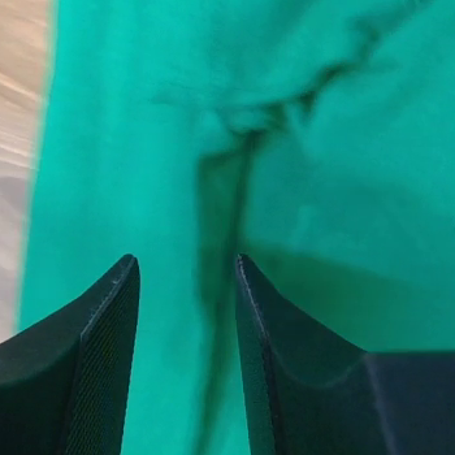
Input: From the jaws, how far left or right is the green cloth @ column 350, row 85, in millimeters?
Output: 47 mm to the right.
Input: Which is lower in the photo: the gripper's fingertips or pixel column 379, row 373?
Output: Pixel column 379, row 373.
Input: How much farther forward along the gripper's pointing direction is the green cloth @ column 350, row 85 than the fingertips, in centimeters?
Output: Around 3.5 cm.
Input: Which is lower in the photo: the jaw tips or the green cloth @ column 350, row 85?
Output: The jaw tips.
